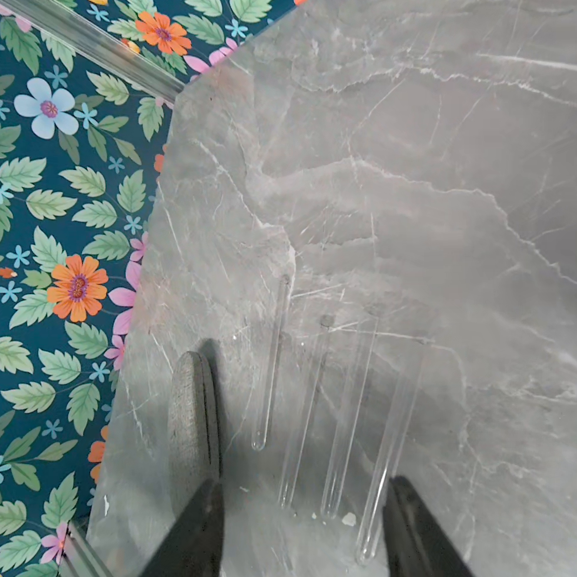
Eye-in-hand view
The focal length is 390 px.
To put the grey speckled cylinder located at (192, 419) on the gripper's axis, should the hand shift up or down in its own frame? down
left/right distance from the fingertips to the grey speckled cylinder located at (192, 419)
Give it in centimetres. left 10.6 centimeters
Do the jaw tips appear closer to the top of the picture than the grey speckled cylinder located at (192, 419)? no
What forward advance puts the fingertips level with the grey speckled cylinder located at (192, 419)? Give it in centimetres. 24.2 centimeters
